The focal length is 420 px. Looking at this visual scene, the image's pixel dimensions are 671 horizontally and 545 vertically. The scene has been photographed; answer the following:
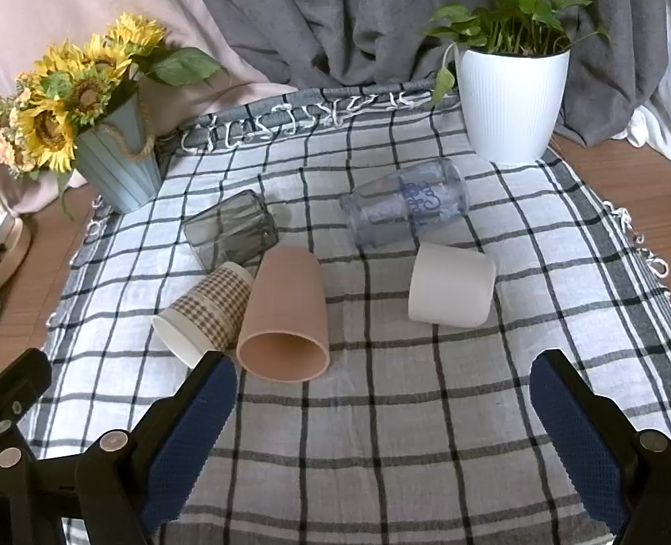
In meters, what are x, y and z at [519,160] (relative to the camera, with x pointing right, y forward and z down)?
(0.229, 0.470, -0.139)

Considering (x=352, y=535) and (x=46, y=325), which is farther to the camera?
(x=46, y=325)

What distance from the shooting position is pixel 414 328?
361 millimetres

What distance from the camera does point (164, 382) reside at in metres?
0.38

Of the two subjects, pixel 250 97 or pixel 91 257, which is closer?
pixel 91 257

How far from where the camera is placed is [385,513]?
0.861ft

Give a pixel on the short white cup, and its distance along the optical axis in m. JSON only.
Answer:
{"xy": [452, 284], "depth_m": 0.315}

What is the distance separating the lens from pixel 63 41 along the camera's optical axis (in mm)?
471

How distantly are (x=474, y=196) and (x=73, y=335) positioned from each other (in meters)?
0.52

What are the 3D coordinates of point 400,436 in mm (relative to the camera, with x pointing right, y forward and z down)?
(47, 300, 127)

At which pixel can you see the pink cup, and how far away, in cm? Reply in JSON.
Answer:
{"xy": [286, 315], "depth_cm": 31.6}

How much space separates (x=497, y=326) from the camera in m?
0.34

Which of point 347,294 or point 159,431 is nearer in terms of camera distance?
point 159,431

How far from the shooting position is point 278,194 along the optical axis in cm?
52.6

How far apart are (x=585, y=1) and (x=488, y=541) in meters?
0.56

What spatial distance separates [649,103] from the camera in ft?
1.44

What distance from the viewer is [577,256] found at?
1.197 feet

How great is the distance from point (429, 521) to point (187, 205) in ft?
1.61

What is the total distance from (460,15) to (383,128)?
0.24 m
